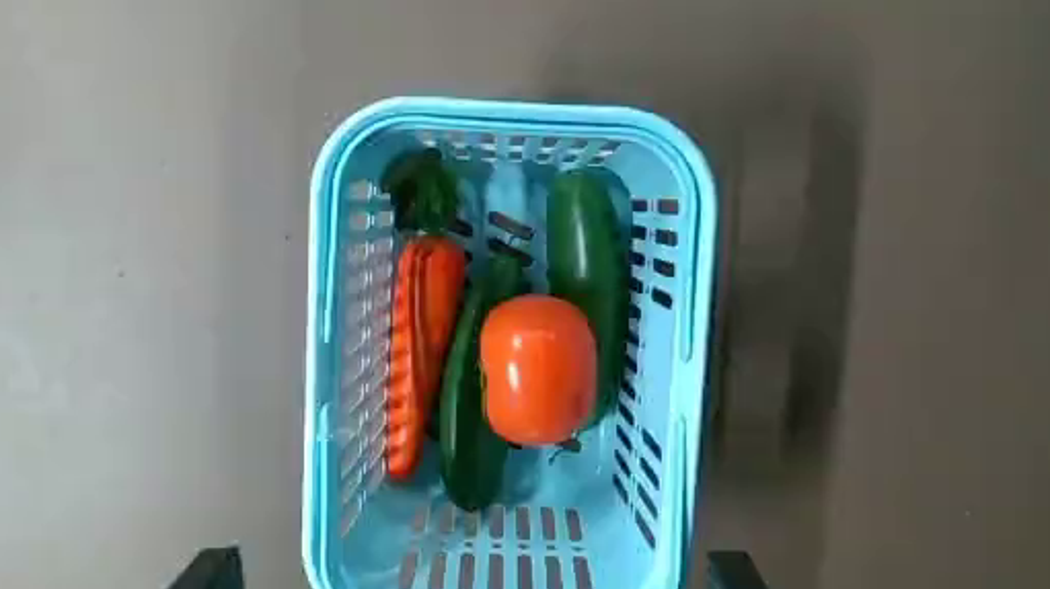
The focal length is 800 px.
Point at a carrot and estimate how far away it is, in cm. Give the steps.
Position in the image: (422, 335)
Endpoints: (409, 474), (433, 237)
Apparent size = √((433 − 409)² + (474 − 237)²) = 238 px
Physical size ≈ 16.2 cm
Distance from the camera = focal length × physical size / apparent size = 800 × 16.2 / 238 = 54.5 cm
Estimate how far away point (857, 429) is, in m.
0.564
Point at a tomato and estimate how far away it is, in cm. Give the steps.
Position in the image: (537, 366)
Endpoints: (538, 294), (538, 446)
Apparent size = 446 − 294 = 152 px
Physical size ≈ 8.8 cm
Distance from the camera = focal length × physical size / apparent size = 800 × 8.8 / 152 = 46.3 cm
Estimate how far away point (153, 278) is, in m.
0.537
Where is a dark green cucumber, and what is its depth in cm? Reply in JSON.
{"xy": [586, 253], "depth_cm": 50.4}
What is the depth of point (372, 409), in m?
0.497
